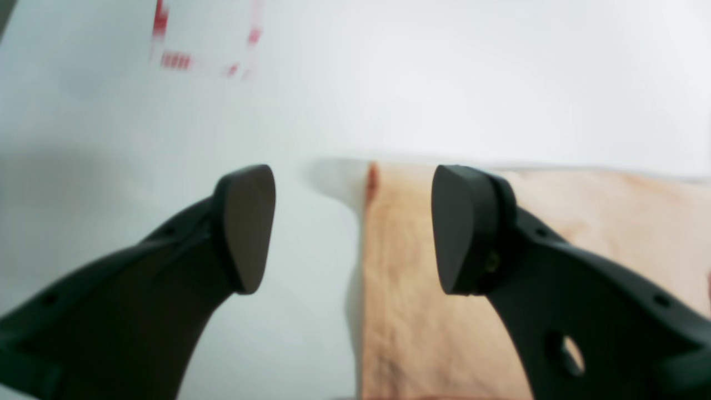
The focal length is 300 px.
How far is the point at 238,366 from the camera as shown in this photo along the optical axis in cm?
22.2

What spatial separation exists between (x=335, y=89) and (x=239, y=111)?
83 millimetres

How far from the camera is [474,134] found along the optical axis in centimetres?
27.2

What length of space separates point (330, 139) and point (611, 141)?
0.27 m

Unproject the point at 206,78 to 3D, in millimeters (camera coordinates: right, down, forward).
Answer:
(-128, -104, 248)

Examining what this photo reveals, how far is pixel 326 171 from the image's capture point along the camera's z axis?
0.25 metres

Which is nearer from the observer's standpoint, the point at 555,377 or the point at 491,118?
the point at 555,377

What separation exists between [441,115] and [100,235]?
0.952ft

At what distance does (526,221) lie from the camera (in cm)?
7.7

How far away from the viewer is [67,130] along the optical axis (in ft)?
0.76

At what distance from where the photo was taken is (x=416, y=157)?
26.2 cm

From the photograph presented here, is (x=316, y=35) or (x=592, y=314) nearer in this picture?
(x=592, y=314)

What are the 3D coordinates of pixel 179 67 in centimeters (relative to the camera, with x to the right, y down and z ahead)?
(-15.0, -11.2, 24.7)

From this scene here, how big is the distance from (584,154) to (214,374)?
369 mm

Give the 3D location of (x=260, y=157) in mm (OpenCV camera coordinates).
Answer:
(-82, -37, 245)

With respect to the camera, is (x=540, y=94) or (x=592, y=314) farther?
(x=540, y=94)

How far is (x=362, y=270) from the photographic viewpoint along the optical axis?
24.2 cm

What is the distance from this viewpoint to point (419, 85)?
0.888 ft

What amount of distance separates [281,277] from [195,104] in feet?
0.51

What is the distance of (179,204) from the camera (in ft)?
0.76

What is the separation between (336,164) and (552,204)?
19.9cm
